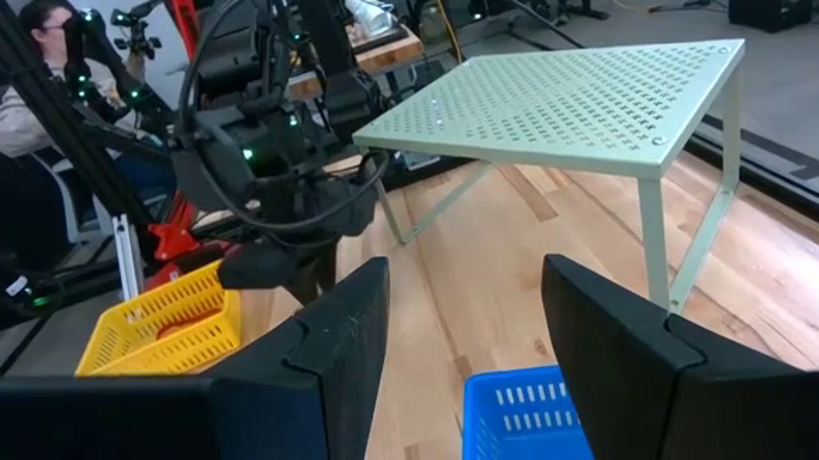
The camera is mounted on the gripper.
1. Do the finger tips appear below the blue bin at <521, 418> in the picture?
No
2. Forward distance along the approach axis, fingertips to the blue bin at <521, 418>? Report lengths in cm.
Around 14.9 cm
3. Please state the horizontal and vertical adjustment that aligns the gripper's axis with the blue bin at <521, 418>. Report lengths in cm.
5.1 cm to the right / 19.4 cm down
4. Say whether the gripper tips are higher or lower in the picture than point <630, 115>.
Lower
